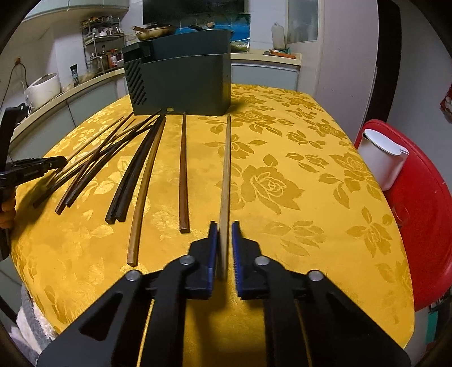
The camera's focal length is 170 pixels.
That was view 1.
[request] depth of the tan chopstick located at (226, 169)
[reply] 0.182 m
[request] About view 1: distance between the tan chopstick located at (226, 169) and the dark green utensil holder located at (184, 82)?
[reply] 0.193 m
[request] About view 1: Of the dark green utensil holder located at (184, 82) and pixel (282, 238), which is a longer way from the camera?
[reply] The dark green utensil holder located at (184, 82)
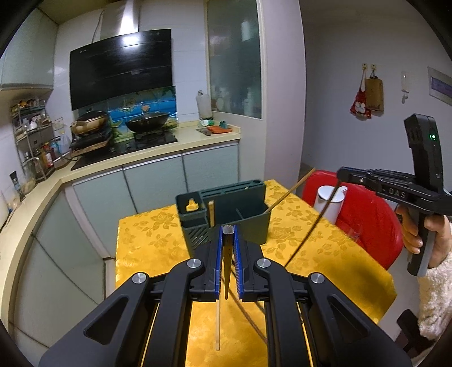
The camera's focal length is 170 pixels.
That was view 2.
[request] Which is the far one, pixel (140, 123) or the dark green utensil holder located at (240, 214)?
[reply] Pixel (140, 123)
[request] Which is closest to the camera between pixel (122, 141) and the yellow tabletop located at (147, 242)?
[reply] The yellow tabletop located at (147, 242)
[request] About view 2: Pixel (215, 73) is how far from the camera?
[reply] 1.204 m
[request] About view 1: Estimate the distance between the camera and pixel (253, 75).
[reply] 0.824 m
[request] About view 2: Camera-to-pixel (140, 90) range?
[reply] 1.043 m
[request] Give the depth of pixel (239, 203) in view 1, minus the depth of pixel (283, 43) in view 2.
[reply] -0.497 m
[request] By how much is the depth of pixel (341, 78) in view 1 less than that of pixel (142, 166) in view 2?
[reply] 0.393 m
